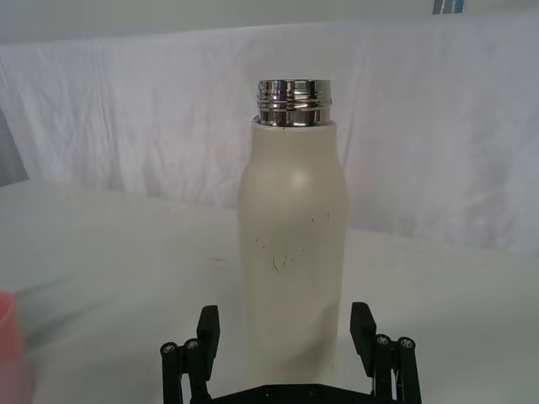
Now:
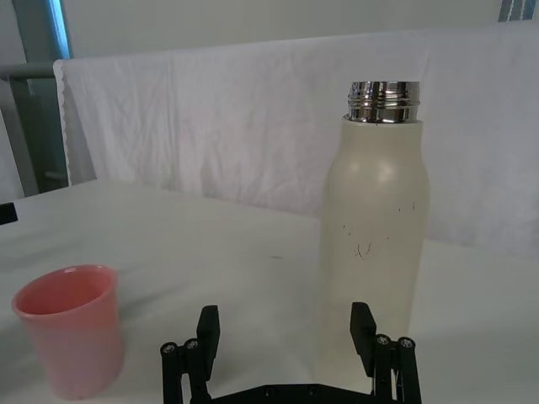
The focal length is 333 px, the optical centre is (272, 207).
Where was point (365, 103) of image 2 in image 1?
[274, 105]
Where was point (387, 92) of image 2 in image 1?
[296, 92]
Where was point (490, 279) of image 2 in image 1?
[427, 270]
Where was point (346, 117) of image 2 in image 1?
[256, 119]
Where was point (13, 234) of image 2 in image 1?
out of view
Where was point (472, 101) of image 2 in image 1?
[408, 94]
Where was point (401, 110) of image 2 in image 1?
[311, 112]
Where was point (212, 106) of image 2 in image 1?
[150, 99]
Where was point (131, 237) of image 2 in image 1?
[60, 245]
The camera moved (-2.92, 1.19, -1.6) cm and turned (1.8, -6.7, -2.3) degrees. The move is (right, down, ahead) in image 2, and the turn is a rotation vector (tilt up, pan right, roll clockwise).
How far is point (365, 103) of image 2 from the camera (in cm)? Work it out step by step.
Match in image 1: (274, 105)
Lens distortion: small
Without the rotation = (274, 105) rotated by (-1.8, 6.7, 2.3) degrees = (317, 116)
Parallax in x = 317 - 365 = -48 px
Pixels from centre = 317 - 272 = 45 px
Depth = (focal length * move right - pixels from centre * move ahead) / parallax = (333 * (-2.92) - 45 * (-1.6)) / (-48) = (-972.36 - (-72)) / (-48) = -900.36 / (-48) = 18.8 cm
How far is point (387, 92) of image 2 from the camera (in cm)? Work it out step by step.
Match in image 1: (296, 92)
Lens distortion: small
Without the rotation = (296, 92) rotated by (-1.8, 6.7, 2.3) degrees = (340, 104)
Parallax in x = 340 - 387 = -47 px
Pixels from centre = 340 - 272 = 68 px
Depth = (focal length * move right - pixels from centre * move ahead) / parallax = (333 * (-2.92) - 68 * (-1.6)) / (-47) = (-972.36 - (-108.8)) / (-47) = -863.56 / (-47) = 18.4 cm
